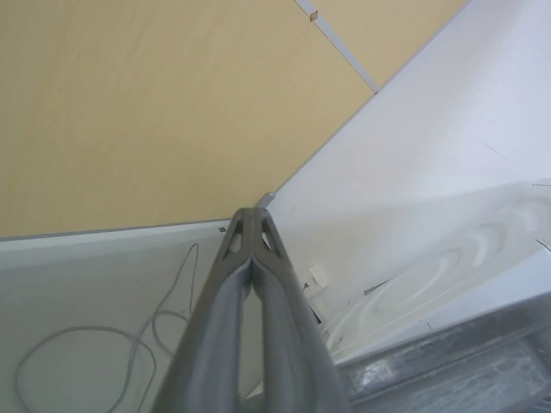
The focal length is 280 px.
Of the spot at x=178, y=141 and the spot at x=478, y=182, which sits deeper in the scene?
1) the spot at x=178, y=141 2) the spot at x=478, y=182
Answer: 2
What is the distance between the camera and the spot at x=442, y=183?
1) 0.941 meters 2) 1.462 meters 3) 0.605 meters
Answer: 1
Estimate the distance from the camera to the spot at x=323, y=141.
1) 0.723 meters 2) 0.490 meters 3) 1.068 meters 4) 1.576 meters
Answer: 3
How far would I have to move to get from the spot at x=249, y=94 to the spot at x=323, y=141 in a straight line?
1) 0.096 meters 2) 0.165 meters 3) 0.487 meters 4) 0.283 meters
Answer: 3
What is the depth value of the spot at x=259, y=138?
1) 3.574 meters 2) 1.698 meters 3) 0.806 meters 4) 0.383 meters
Answer: 3
What's the distance to the spot at x=279, y=89 from the camera position?
1) 0.220 meters 2) 0.690 meters 3) 0.124 meters 4) 0.389 meters
Answer: 2
